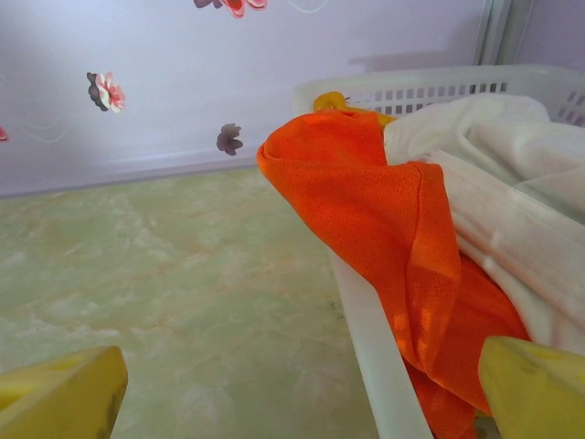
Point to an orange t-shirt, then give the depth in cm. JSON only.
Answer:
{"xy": [383, 210], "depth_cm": 12.7}

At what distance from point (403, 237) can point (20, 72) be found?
445 millimetres

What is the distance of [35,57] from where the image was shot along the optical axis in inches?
14.53

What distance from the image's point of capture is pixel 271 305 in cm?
26.2

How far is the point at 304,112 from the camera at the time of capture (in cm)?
27.8

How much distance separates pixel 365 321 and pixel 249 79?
1.158 ft

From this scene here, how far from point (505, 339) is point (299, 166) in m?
0.08

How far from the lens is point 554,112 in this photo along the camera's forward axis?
12.79 inches

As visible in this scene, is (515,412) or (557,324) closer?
(515,412)

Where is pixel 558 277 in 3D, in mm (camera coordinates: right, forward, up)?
(117, 156, -25)

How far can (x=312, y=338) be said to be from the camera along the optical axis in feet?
0.78

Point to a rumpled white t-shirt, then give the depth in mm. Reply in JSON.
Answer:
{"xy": [494, 182], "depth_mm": 186}

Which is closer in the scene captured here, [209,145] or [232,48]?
[232,48]

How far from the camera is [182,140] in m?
0.44

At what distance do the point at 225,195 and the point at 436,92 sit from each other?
0.24m

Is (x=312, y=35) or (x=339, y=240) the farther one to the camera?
(x=312, y=35)

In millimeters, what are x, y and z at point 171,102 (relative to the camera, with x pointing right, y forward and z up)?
(-144, 411, 136)

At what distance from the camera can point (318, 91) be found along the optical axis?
1.078 ft

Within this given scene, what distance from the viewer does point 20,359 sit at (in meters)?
0.24
